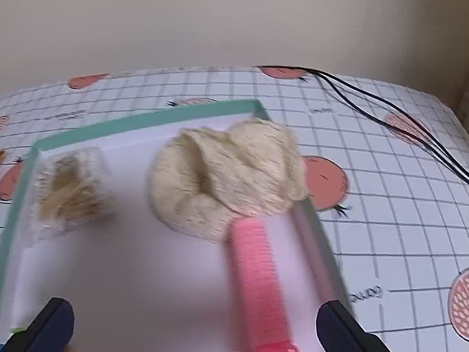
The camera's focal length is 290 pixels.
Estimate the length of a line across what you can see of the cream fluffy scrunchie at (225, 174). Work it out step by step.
True size ≈ 11.8 cm
Opposite edges: (148, 194), (304, 168)
Apparent size = √((304 − 148)² + (194 − 168)²) = 158 px
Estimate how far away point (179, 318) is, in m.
0.18
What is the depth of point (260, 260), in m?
0.17
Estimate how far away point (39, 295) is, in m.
0.20
